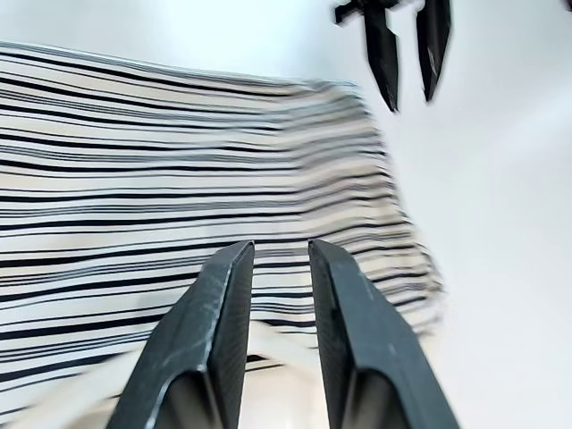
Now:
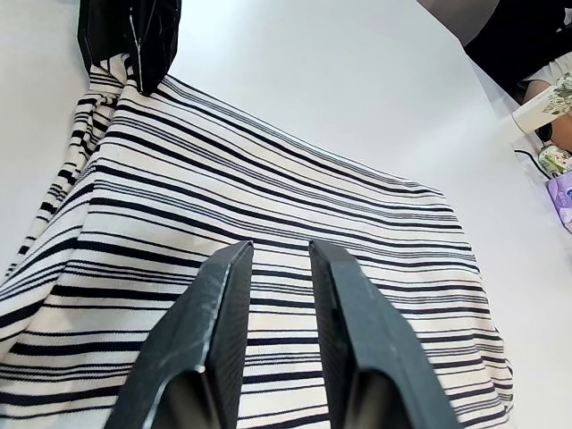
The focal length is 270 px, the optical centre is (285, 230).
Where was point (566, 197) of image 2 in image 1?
out of view
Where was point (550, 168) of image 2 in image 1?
out of view
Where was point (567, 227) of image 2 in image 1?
out of view
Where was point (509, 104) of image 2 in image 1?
out of view
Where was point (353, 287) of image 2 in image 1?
on the gripper
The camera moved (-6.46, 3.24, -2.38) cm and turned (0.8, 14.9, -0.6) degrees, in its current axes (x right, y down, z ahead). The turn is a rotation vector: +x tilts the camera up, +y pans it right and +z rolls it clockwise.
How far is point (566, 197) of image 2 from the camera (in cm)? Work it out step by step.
Match in image 1: out of view, so can't triangulate
Estimated depth ≈ 56.6 cm
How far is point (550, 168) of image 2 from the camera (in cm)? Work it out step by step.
Match in image 1: out of view, so can't triangulate
Estimated depth ≈ 66.3 cm
